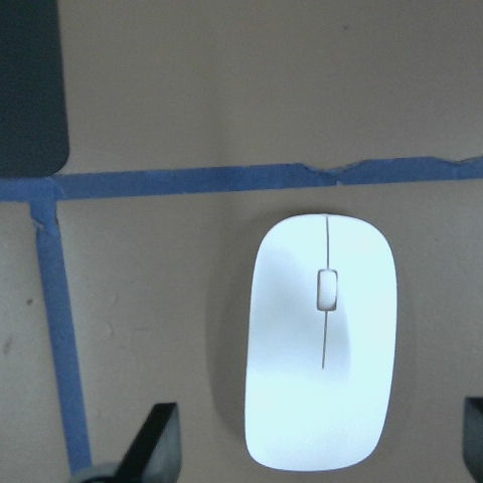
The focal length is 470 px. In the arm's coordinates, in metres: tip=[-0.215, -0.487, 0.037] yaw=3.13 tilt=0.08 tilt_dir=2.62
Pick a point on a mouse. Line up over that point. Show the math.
Mouse: pixel (322, 367)
Going straight down, the gripper lands at: (305, 365)
Error right in the image ~ 0.007 m
Error up in the image ~ -0.001 m
Image right, in the arm's axes = (cos(yaw), sin(yaw)) = (cos(3.13), sin(3.13)) = (-1.000, 0.012)
Image up, in the arm's axes = (-sin(yaw), cos(yaw)) = (-0.012, -1.000)
Move = error right * image right + error up * image up = 0.007 * (-1.000, 0.012) + (-0.001) * (-0.012, -1.000) = (-0.007, 0.001) m
Target = tip + move = (-0.215, -0.487) + (-0.007, 0.001) = (-0.222, -0.486) m
Distance to move = sqrt((-0.007)**2 + 0.001**2) = 0.007 m
Lined up before moving (within 0.02 m)? 0.007 < 0.02, so yes
